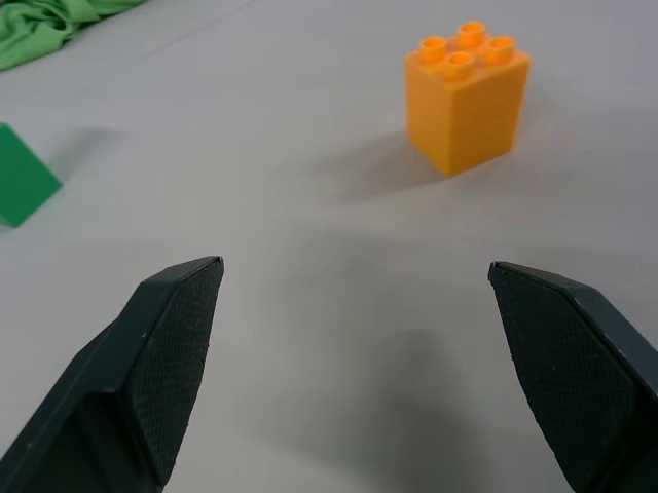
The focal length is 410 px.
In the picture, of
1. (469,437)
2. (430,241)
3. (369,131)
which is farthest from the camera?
(369,131)

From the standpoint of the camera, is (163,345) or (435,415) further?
(435,415)

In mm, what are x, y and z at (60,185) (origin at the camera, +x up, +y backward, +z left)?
(36, -227, 152)

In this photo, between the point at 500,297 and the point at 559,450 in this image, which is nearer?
the point at 559,450

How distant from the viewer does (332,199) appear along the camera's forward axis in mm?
164

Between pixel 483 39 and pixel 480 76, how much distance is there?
0.024 metres

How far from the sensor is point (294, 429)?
10.3 cm

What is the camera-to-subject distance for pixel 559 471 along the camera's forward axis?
0.081 m

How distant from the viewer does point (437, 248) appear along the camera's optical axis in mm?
133

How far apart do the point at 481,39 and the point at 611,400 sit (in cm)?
13.5

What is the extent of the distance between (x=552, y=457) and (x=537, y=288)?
0.117 ft

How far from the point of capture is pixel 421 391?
0.103 metres

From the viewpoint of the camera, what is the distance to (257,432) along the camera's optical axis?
0.329 ft

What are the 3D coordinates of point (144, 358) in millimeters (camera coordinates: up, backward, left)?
(-17, -61, 28)

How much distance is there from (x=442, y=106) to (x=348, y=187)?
1.88 inches

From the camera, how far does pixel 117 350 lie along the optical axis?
61mm

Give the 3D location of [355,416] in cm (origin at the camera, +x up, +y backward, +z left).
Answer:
(-4.4, -10.4, -0.7)

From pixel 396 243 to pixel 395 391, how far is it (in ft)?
0.169

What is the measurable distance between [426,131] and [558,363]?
0.374 feet

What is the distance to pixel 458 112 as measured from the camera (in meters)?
0.143

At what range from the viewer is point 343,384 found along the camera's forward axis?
11.0cm

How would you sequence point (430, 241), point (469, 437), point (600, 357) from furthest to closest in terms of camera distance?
point (430, 241) > point (469, 437) > point (600, 357)

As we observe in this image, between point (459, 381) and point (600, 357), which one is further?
point (459, 381)
